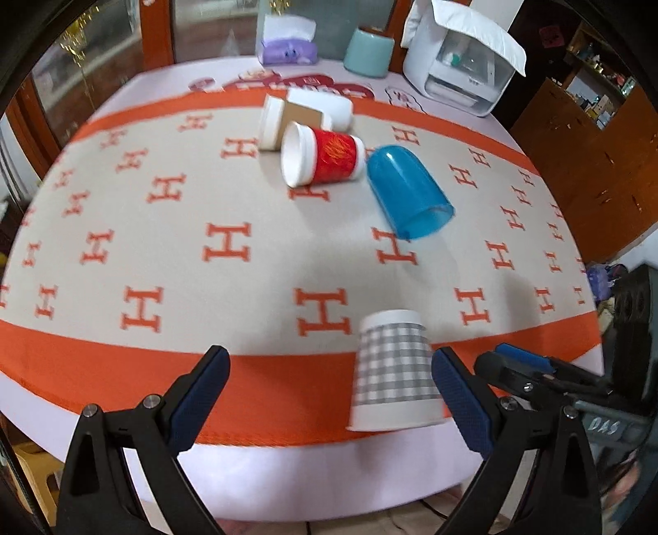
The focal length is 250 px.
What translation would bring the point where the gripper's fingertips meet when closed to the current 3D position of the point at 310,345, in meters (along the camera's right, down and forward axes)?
(-0.014, 0.021, 0.079)

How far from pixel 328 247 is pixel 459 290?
0.509ft

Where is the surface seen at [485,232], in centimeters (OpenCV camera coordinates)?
(22.8, -6.8, 30.9)

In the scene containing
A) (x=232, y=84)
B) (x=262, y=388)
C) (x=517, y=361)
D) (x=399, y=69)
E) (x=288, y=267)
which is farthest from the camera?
(x=399, y=69)

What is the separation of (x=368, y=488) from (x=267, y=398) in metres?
0.124

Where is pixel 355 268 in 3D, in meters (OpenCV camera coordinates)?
(0.028, -0.010, 0.246)

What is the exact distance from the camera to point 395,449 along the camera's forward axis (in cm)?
18.4

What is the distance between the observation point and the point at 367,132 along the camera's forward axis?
34.8 cm

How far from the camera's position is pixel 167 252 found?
8.54 inches

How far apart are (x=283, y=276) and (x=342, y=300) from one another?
0.191ft

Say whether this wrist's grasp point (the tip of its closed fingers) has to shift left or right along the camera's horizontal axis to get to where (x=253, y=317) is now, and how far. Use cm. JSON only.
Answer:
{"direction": "left", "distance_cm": 6.4}

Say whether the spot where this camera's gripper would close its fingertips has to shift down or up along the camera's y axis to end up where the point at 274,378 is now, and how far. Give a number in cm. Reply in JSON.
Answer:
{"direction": "down", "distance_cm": 4.7}

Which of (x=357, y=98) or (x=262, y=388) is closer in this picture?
(x=262, y=388)

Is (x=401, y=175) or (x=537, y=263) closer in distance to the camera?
(x=401, y=175)

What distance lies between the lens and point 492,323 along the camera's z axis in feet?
0.824

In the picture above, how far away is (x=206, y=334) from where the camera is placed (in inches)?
7.71

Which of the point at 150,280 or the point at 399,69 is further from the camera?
the point at 399,69

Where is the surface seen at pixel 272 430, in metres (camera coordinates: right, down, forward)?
(-0.045, 0.122, 0.175)

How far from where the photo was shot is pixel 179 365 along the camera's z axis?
180mm

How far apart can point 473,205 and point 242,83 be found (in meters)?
0.491

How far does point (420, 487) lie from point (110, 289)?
367 mm

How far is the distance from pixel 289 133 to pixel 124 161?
0.856 feet

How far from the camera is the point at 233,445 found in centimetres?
16.3

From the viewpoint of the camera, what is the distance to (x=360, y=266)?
24.8 centimetres

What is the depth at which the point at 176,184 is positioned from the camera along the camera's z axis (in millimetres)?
251

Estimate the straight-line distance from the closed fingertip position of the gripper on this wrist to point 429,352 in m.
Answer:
0.085

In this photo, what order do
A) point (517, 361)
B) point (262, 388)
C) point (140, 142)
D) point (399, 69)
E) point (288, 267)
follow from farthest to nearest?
point (399, 69)
point (140, 142)
point (288, 267)
point (262, 388)
point (517, 361)
